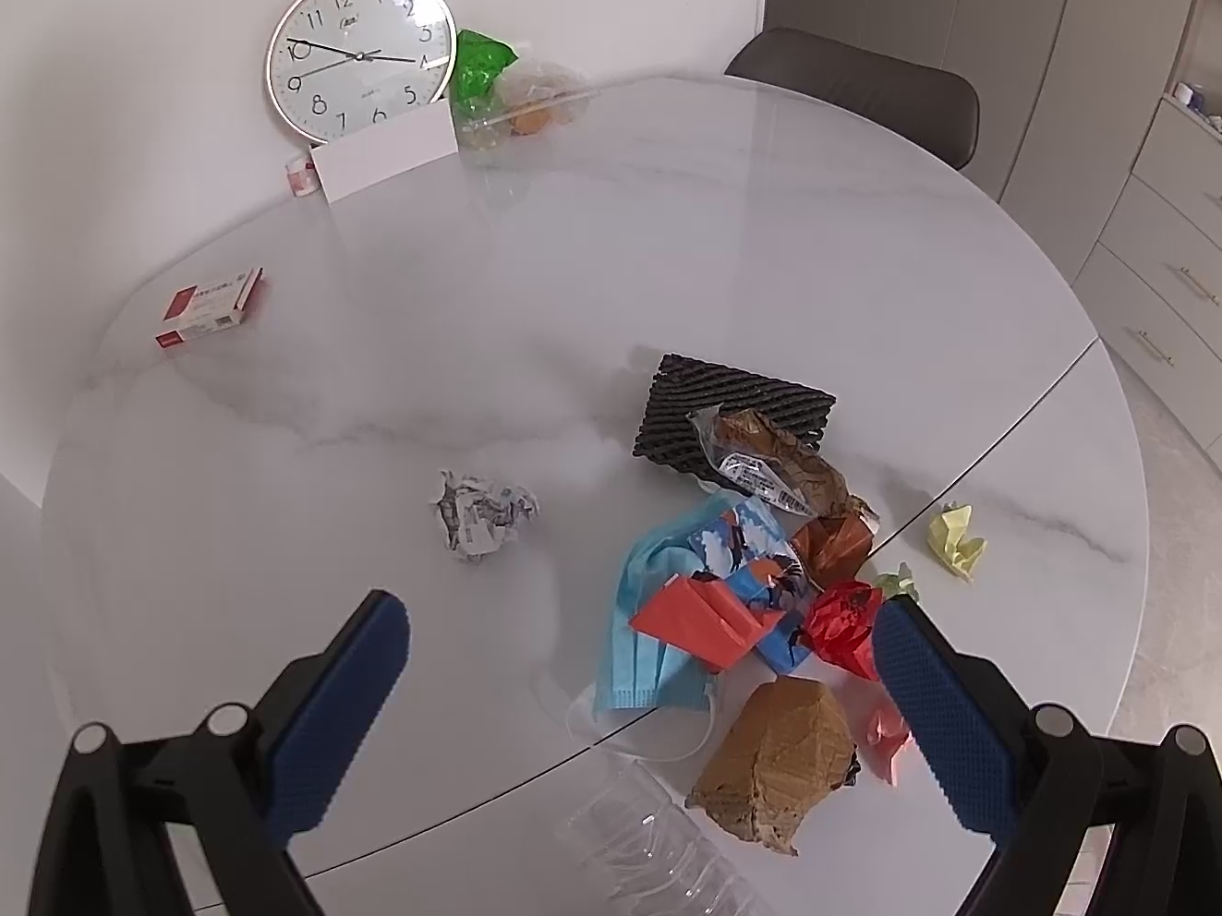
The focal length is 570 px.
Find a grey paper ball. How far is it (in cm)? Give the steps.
Location: (483, 512)
Edge pixels: (435, 510), (517, 528)
Size in pixels = √((517 − 435)² + (528 − 510)²) = 84 px
Actual size ≈ 5.3 cm
Depth = focal length × actual size ÷ size in pixels = 570 × 5.3 ÷ 84 = 36.0 cm
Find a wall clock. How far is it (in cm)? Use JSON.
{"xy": [360, 55], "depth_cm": 52.7}
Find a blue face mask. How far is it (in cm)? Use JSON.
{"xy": [649, 660], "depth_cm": 29.5}
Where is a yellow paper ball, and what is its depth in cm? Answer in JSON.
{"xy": [959, 540], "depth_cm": 34.5}
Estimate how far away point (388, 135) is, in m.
0.591
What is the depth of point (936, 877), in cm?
23.1
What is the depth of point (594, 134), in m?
0.684
